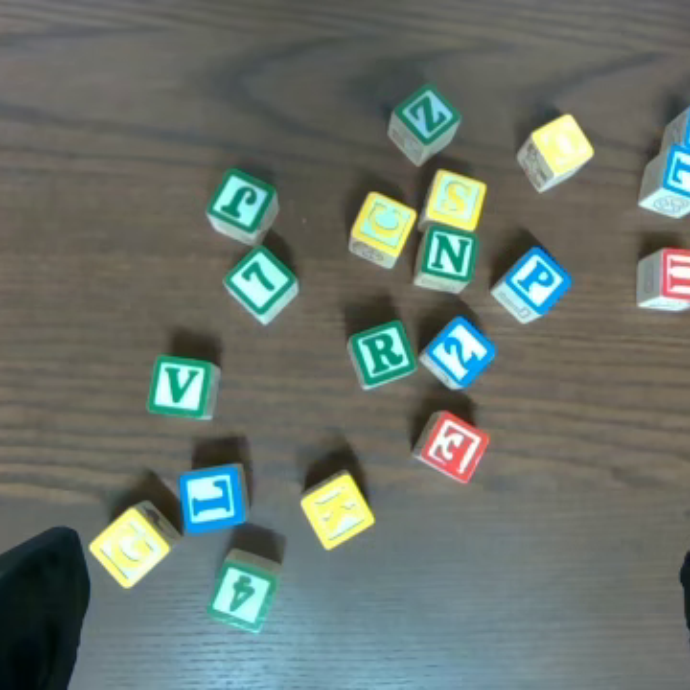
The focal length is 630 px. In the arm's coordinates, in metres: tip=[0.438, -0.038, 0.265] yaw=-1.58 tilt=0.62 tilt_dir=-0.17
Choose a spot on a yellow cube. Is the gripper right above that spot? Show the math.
Yellow cube: at (334, 506)
Where the gripper would land: (324, 479)
Offset right in the image ≈ 0.006 m
Offset up in the image ≈ -0.014 m
Image right, in the arm's axes = (cos(yaw), sin(yaw)) = (cos(-1.58), sin(-1.58)) = (-0.009, -1.000)
Image up, in the arm's axes = (-sin(yaw), cos(yaw)) = (1.000, -0.009)
Move = offset right · image right + offset up · image up = 0.006 · (-0.009, -1.000) + (-0.014) · (1.000, -0.009) = (-0.014, -0.006) m
Target = tip + move = (0.438, -0.038) + (-0.014, -0.006) = (0.424, -0.044) m
Distance to move = √((-0.014)² + (-0.006)²) = 0.015 m
Lined up (within 0.02 m)? 0.015 < 0.02, so yes
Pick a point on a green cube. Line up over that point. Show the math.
Green cube: at (382, 353)
Where the gripper would land: (324, 479)
Offset right in the image ≈ 0.030 m
Offset up in the image ≈ 0.068 m
Image right, in the arm's axes = (cos(yaw), sin(yaw)) = (cos(-1.58), sin(-1.58)) = (-0.009, -1.000)
Image up, in the arm's axes = (-sin(yaw), cos(yaw)) = (1.000, -0.009)
Move = offset right · image right + offset up · image up = 0.030 · (-0.009, -1.000) + 0.068 · (1.000, -0.009) = (0.068, -0.031) m
Target = tip + move = (0.438, -0.038) + (0.068, -0.031) = (0.506, -0.069) m
Distance to move = √(0.068² + (-0.031)²) = 0.075 m
Already lined up (within 0.02 m)? 0.075 ≥ 0.02, so no
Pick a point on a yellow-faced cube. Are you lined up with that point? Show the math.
Yellow-faced cube: at (459, 192)
Where the gripper would land: (324, 479)
Offset right in the image ≈ 0.074 m
Offset up in the image ≈ 0.163 m
Image right, in the arm's axes = (cos(yaw), sin(yaw)) = (cos(-1.58), sin(-1.58)) = (-0.009, -1.000)
Image up, in the arm's axes = (-sin(yaw), cos(yaw)) = (1.000, -0.009)
Move = offset right · image right + offset up · image up = 0.074 · (-0.009, -1.000) + 0.163 · (1.000, -0.009) = (0.162, -0.075) m
Target = tip + move = (0.438, -0.038) + (0.162, -0.075) = (0.600, -0.113) m
Distance to move = √(0.162² + (-0.075)²) = 0.179 m
Lined up (within 0.02 m)? 0.179 ≥ 0.02, so no
